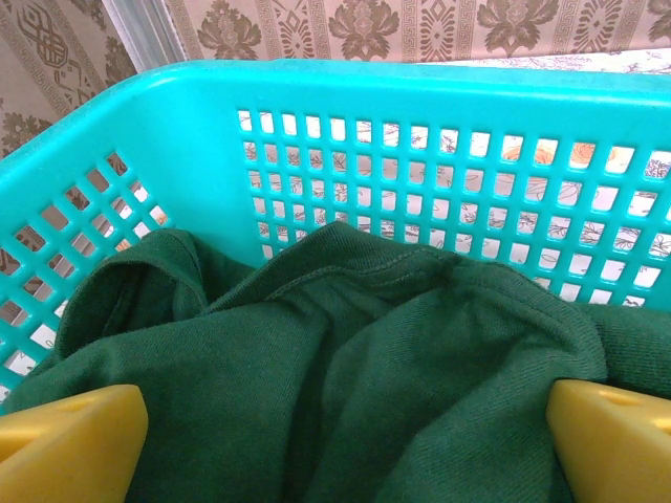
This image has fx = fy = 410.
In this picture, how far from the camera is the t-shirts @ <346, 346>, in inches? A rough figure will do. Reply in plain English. It's about 5 inches away.
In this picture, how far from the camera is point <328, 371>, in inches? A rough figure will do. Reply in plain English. It's about 5 inches away.
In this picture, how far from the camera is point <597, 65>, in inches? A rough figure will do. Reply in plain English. It's about 13 inches away.
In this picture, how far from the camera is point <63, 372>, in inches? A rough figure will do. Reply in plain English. It's about 4 inches away.
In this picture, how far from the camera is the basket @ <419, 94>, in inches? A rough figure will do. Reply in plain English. It's about 5 inches away.
